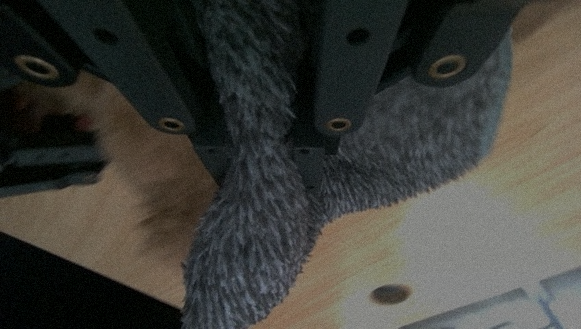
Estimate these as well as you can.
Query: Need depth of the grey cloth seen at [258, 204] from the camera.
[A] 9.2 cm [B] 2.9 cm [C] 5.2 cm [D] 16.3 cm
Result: [A]
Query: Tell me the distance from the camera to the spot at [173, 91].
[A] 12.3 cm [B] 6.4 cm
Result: [B]
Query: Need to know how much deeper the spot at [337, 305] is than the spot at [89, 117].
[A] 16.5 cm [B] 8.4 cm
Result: [A]
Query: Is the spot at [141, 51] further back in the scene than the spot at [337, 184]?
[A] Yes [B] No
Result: [B]
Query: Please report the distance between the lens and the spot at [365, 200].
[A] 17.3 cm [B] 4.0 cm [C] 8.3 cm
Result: [A]
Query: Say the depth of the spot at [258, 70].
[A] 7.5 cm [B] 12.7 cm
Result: [A]
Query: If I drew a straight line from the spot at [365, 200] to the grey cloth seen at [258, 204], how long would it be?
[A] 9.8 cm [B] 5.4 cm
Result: [A]
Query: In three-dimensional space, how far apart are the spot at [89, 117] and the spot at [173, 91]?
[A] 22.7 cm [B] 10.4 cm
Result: [A]
